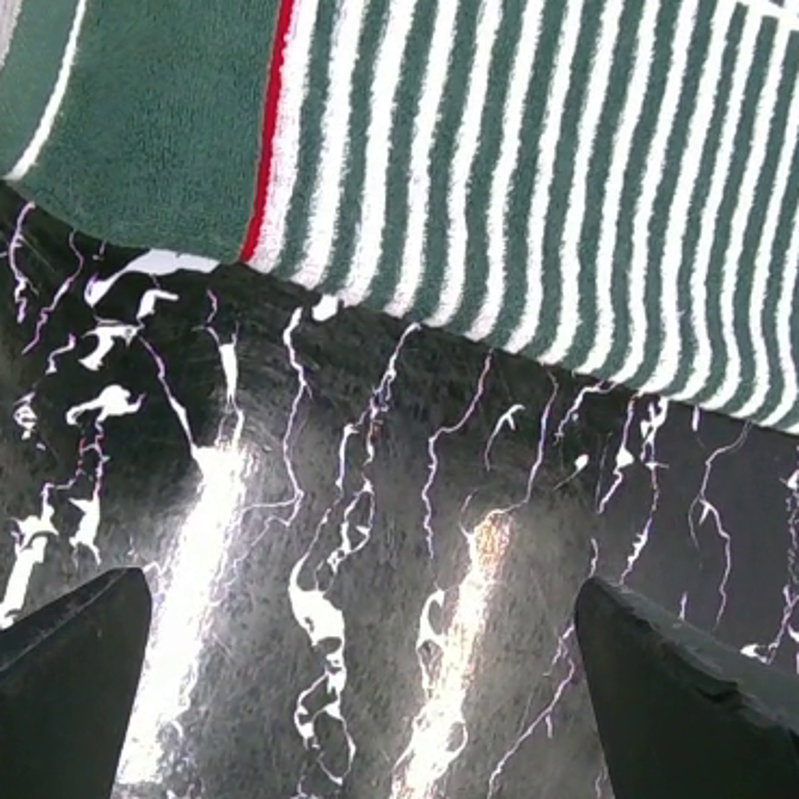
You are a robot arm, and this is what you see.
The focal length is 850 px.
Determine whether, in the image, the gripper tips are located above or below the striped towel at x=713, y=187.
below
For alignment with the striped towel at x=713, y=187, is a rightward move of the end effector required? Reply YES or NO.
YES
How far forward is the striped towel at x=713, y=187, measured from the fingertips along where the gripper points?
22.6 centimetres
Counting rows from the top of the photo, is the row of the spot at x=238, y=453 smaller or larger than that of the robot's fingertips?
smaller
